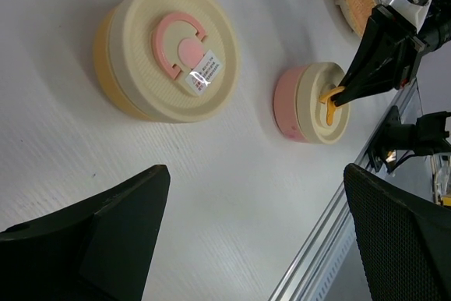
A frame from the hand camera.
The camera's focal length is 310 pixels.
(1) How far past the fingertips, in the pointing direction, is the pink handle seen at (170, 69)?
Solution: Approximately 0.110 metres
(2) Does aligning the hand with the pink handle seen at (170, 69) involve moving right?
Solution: Nope
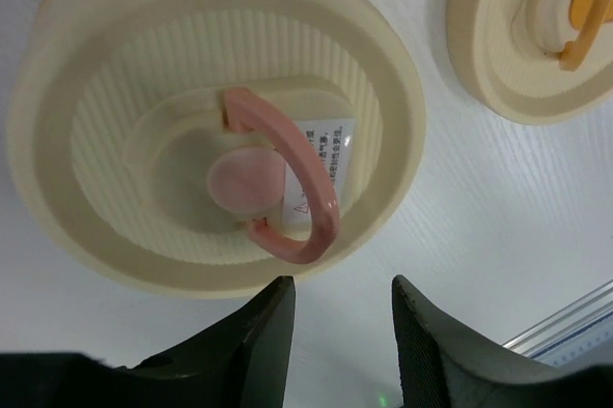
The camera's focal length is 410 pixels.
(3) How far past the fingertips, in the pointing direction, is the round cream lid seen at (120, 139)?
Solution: Approximately 0.006 metres
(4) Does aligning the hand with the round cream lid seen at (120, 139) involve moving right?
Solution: Nope
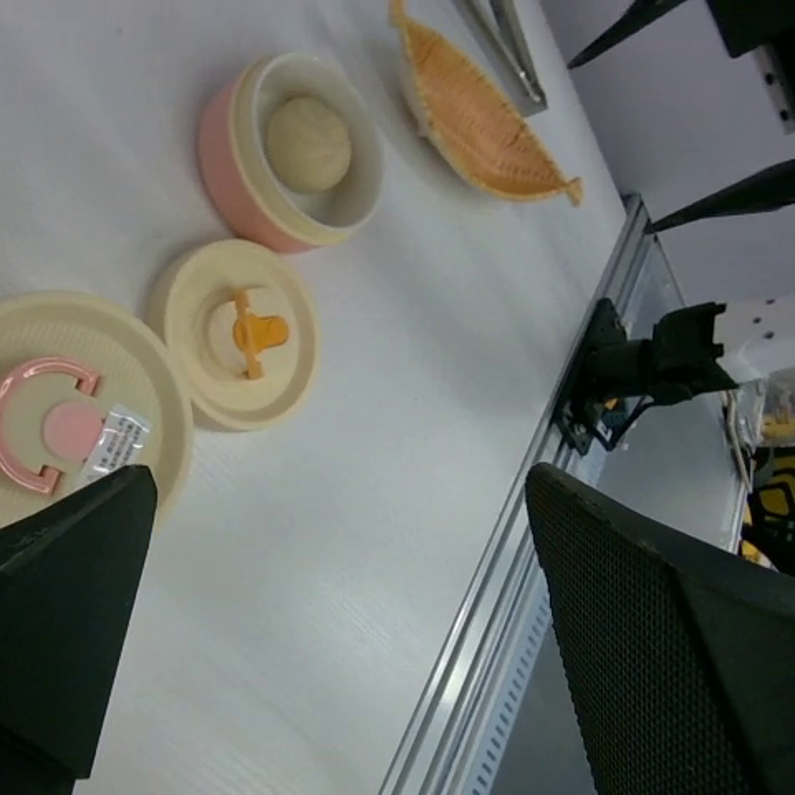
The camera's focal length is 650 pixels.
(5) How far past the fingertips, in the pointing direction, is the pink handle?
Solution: Approximately 0.056 metres
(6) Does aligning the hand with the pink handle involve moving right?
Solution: Nope
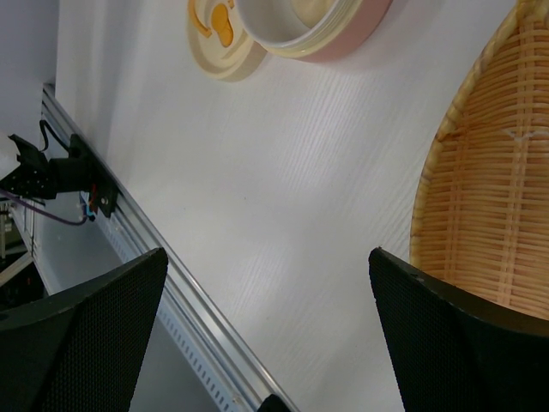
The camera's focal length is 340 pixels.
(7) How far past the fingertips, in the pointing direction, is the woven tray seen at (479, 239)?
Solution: Approximately 0.041 metres
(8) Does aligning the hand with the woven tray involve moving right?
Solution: Yep
